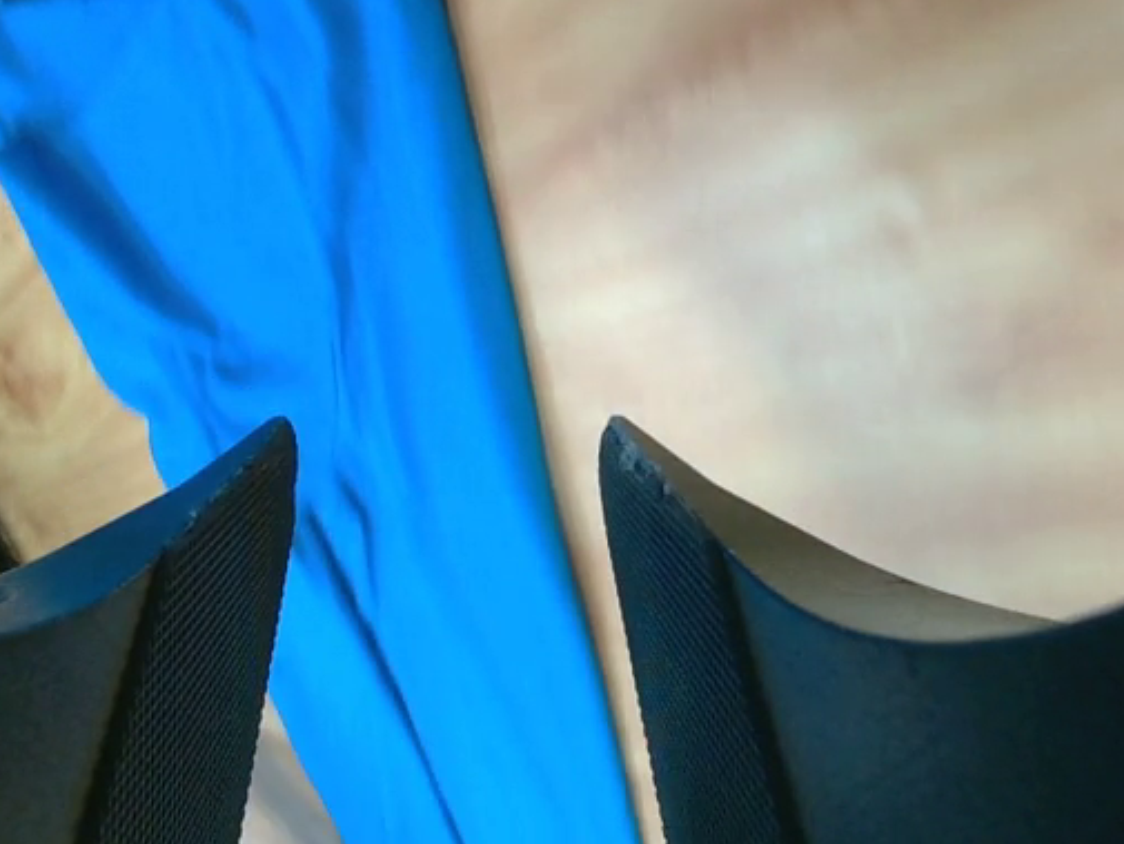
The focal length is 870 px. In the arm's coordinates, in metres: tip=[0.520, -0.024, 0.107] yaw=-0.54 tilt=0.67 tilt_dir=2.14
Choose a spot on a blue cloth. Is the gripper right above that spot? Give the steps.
Blue cloth: at (221, 116)
Going straight down, the gripper lands at: (657, 240)
Offset right in the image ≈ -0.139 m
Offset up in the image ≈ 0.005 m
Image right, in the arm's axes = (cos(yaw), sin(yaw)) = (cos(-0.54), sin(-0.54)) = (0.858, -0.514)
Image up, in the arm's axes = (-sin(yaw), cos(yaw)) = (0.514, 0.858)
Move = offset right · image right + offset up · image up = -0.139 · (0.858, -0.514) + 0.005 · (0.514, 0.858) = (-0.117, 0.076) m
Goal = tip + move = (0.520, -0.024) + (-0.117, 0.076) = (0.403, 0.052) m
Distance to move = √((-0.117)² + 0.076²) = 0.140 m
Lined up (within 0.02 m)? 0.140 ≥ 0.02, so no
